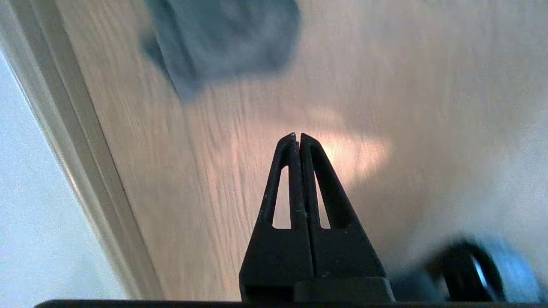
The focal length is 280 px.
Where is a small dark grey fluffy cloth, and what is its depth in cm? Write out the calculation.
Pixel: (225, 39)
Opposite edges: (145, 50), (293, 50)
Size in pixels = 293 - 145 = 148 px
Physical size ≈ 17.3 cm
Distance = focal length * physical size / size in pixels = 280 * 17.3 / 148 = 32.7 cm
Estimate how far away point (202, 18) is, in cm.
30.6
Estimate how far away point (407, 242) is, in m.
0.52
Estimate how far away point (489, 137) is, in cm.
39.7
